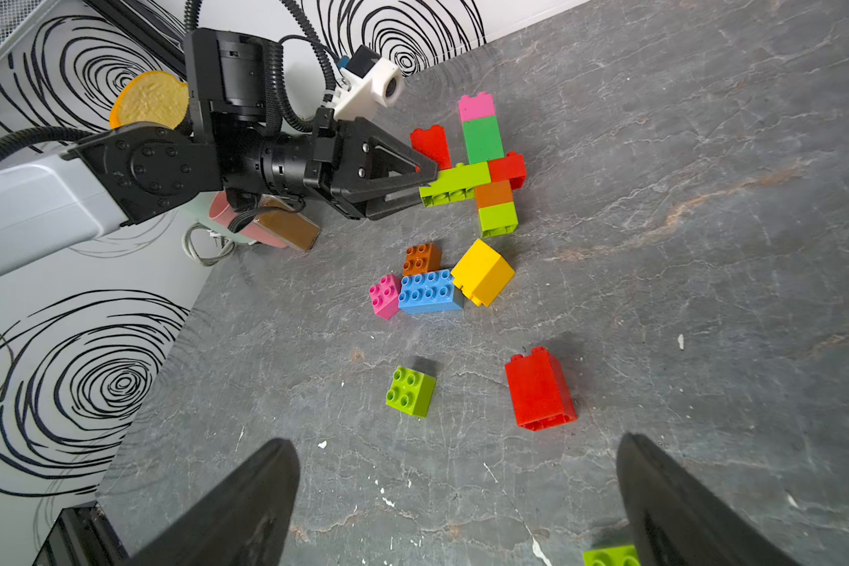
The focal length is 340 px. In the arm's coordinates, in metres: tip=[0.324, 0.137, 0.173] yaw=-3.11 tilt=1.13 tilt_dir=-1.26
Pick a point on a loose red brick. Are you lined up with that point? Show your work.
Loose red brick: pixel (539, 391)
Where the gripper would land if it went straight down: (594, 483)
Offset right in the picture ~ -0.017 m
Offset up in the picture ~ 0.046 m
Picture right, in the arm's axes = (cos(yaw), sin(yaw)) = (cos(-3.11), sin(-3.11)) = (-1.000, -0.032)
Picture up, in the arm's axes = (-sin(yaw), cos(yaw)) = (0.032, -1.000)
Move = offset right * picture right + offset up * picture up = -0.017 * (-1.000, -0.032) + 0.046 * (0.032, -1.000) = (0.018, -0.045) m
New position = tip + move = (0.324, 0.137) + (0.018, -0.045) = (0.342, 0.092) m
Length of the move = sqrt(0.018**2 + (-0.045)**2) = 0.048 m
Lined up (within 0.02 m)? 0.048 >= 0.02, so no
